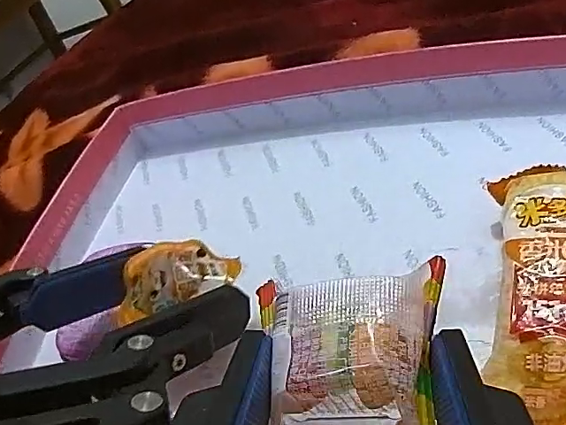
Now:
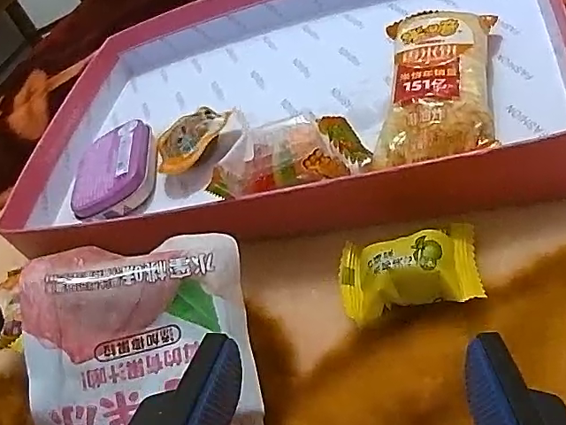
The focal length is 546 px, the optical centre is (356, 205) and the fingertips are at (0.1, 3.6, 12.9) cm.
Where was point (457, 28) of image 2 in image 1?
out of view
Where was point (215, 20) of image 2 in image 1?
[252, 107]
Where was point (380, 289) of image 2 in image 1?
out of view
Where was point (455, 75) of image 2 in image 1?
out of view
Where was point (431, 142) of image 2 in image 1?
[555, 401]
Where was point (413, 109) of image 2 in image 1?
[535, 348]
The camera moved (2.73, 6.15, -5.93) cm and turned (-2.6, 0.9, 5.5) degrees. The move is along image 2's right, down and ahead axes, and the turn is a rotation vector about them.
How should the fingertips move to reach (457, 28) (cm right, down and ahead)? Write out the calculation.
In image 1: out of view, so can't triangulate
Estimated depth ≈ 21.8 cm
Right of the camera ≈ 4.3 cm
Down from the camera ≈ -7.4 cm
Offset = (right, down, depth) − fingertips = (4.3, -7.4, 21.8) − (0.1, 3.6, 12.9) = (4.2, -11.0, 8.9) cm
Between the fingers? no
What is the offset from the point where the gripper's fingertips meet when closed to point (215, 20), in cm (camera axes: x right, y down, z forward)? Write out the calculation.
In image 1: (252, 107)
Lens distortion: too large to triangulate
Estimated depth ≈ 32.4 cm
Right of the camera ≈ -8.9 cm
Down from the camera ≈ -11.7 cm
Offset = (right, down, depth) − fingertips = (-8.9, -11.7, 32.4) − (0.1, 3.6, 12.9) = (-9.0, -15.3, 19.5) cm
Between the fingers? no
